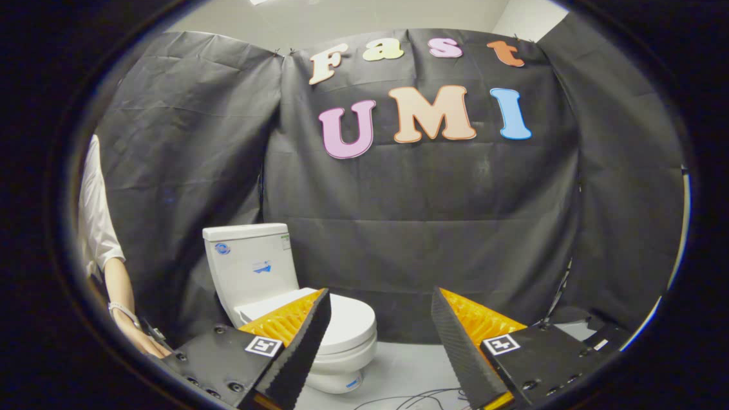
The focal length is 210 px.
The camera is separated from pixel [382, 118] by 0.887 metres.
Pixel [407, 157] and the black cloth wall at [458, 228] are 0.415 metres apart.
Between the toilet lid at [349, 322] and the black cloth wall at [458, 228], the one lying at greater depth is the black cloth wall.
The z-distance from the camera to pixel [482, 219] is 0.788 metres.
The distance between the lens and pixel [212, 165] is 0.830 metres.
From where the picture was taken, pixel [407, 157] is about 0.872 metres away.
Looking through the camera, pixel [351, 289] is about 0.965 metres away.
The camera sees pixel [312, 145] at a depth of 1.040 metres.
